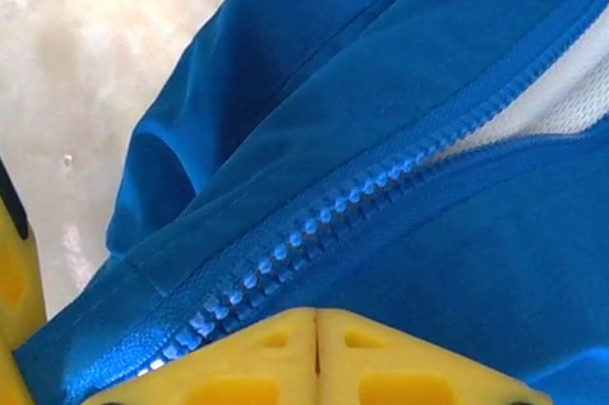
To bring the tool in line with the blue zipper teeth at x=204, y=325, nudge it left.
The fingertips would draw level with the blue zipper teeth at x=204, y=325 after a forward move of 0.4 in.
